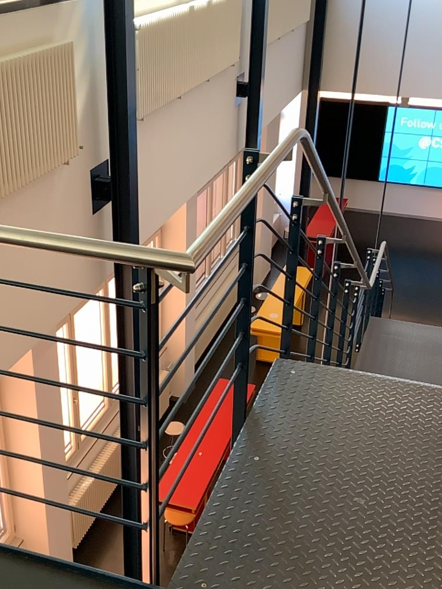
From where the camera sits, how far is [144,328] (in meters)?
1.80

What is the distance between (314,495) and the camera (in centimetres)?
240

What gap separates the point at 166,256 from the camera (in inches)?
63.5

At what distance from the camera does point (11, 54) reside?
171 inches

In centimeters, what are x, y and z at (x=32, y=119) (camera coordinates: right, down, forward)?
(-115, -107, 467)

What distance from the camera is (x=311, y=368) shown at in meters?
3.01

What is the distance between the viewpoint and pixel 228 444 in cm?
257

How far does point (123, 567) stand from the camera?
2079mm

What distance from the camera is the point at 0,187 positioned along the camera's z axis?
437cm

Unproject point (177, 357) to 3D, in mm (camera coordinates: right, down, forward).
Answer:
(-108, 156, 1892)

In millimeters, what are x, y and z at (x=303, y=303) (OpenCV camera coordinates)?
(491, 54, 4579)

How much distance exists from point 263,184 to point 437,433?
1.06m

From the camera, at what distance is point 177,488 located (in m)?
2.16

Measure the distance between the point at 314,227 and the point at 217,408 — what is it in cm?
165
